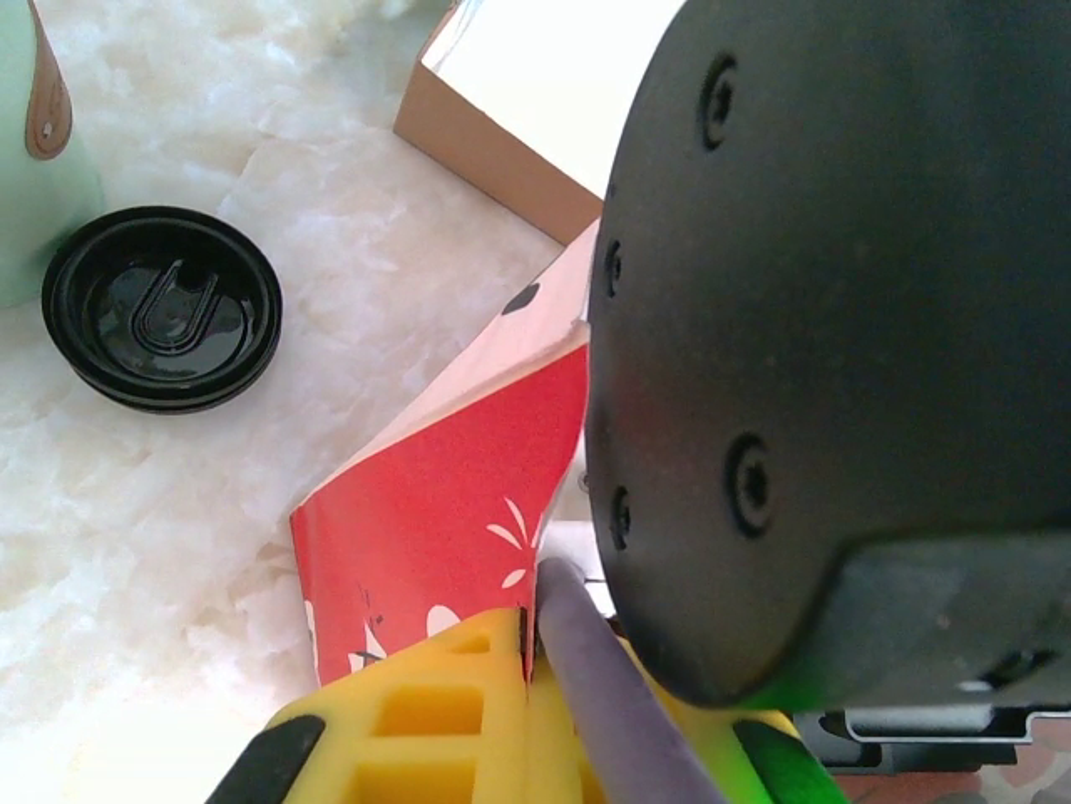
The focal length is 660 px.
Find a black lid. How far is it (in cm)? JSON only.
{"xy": [161, 302], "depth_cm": 29.0}
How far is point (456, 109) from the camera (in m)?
0.337
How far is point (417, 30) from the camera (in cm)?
39.5
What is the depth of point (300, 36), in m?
0.365
